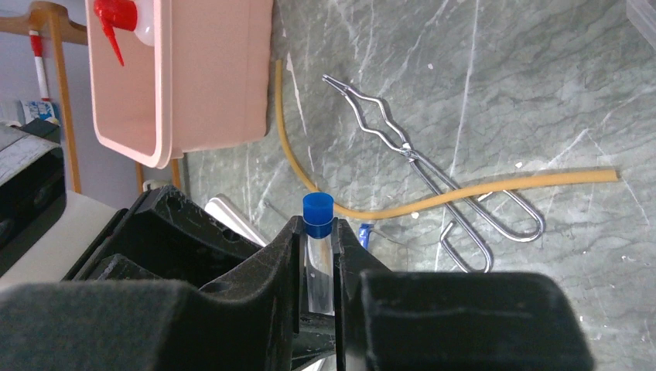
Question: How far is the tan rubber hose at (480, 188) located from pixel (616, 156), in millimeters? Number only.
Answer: 85

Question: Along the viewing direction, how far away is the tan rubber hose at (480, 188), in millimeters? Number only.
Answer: 261

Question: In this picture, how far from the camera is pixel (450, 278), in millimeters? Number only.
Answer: 34

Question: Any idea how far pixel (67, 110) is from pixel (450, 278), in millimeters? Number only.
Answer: 631

